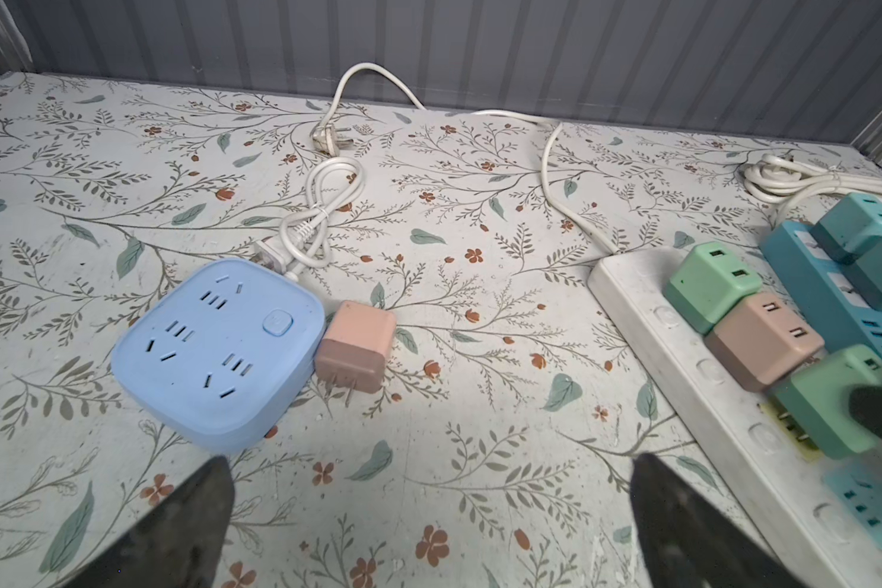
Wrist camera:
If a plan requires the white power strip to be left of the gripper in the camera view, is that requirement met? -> No.
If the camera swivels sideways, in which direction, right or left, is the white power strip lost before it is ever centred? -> Left.
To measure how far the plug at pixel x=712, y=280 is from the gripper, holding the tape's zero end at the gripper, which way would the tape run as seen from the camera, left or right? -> Right.
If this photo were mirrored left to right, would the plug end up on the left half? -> Yes.
